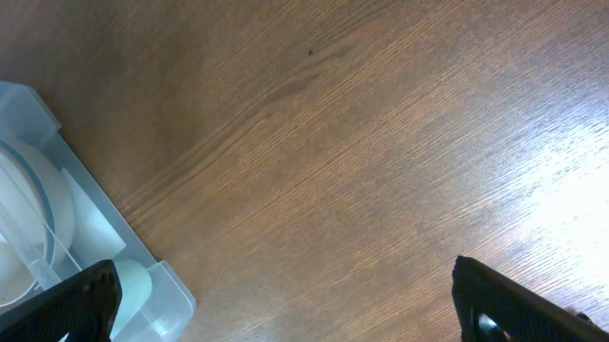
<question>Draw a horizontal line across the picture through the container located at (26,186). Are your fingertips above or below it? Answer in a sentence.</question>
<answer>In the picture, the fingertips are below the container located at (26,186).</answer>
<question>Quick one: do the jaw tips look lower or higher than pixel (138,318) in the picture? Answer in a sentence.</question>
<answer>In the picture, the jaw tips appear higher than pixel (138,318).</answer>
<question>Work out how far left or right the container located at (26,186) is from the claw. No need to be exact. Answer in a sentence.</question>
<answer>The left/right gap between the gripper fingers and the container located at (26,186) measures 10 in left.</answer>
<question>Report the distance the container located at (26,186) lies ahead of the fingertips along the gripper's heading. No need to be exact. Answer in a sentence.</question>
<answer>Looking down the gripper's axis, the fingertips are behind the container located at (26,186) by 8 in.</answer>
